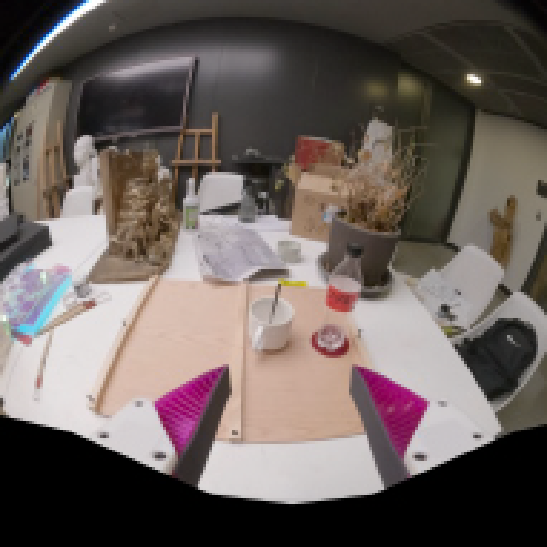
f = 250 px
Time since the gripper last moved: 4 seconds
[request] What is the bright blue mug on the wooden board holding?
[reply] The mug on the board is white, not bright blue, and it has a spoon-like utensil standing in it.
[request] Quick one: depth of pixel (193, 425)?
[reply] ~0.09 meters.
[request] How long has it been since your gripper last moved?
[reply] 4 seconds
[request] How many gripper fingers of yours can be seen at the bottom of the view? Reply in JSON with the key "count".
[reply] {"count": 2}
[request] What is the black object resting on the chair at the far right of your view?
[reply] It is a black backpack.
